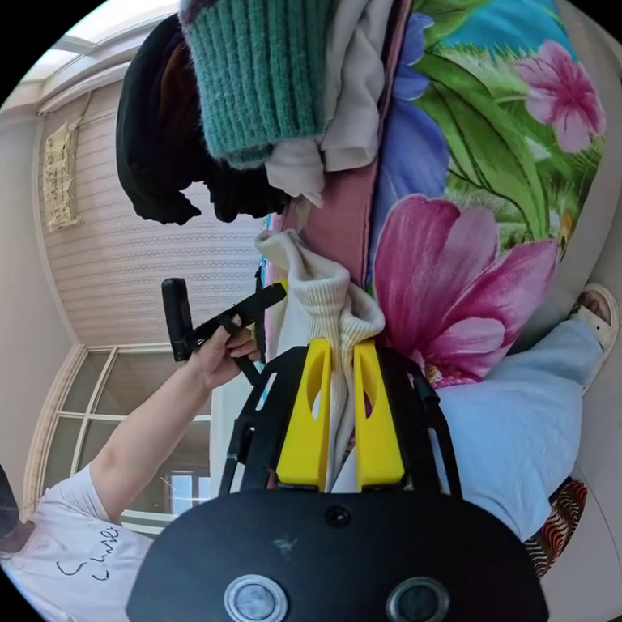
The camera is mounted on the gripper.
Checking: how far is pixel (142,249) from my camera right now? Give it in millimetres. Roughly 1863 millimetres from the viewpoint.
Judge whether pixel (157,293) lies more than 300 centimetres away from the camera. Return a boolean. False
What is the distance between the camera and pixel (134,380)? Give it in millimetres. Estimated at 2170 millimetres.
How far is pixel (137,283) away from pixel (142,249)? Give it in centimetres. Approximately 38.2 centimetres.
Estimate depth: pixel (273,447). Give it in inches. Maybe 2.5 inches.
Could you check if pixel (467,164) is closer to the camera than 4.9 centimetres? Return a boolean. False
